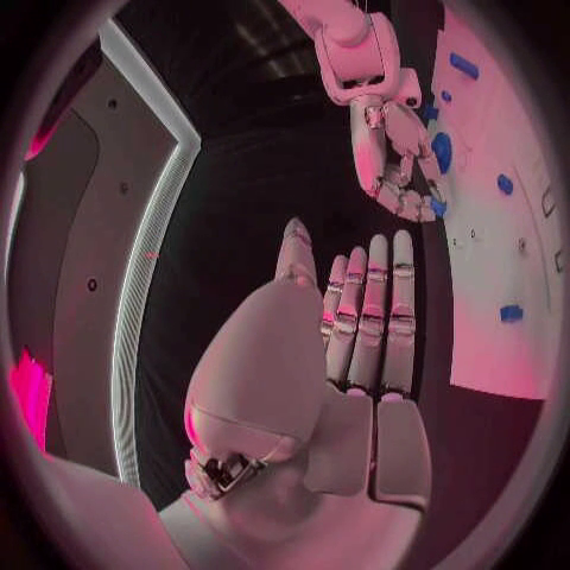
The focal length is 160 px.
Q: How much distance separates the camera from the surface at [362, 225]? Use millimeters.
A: 612mm
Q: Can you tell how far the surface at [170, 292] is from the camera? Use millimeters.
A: 880mm
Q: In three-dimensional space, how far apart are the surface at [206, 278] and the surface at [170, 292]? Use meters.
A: 0.34m
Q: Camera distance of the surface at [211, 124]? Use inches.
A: 44in
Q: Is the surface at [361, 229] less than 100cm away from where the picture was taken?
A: Yes
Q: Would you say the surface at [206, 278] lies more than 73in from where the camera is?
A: No
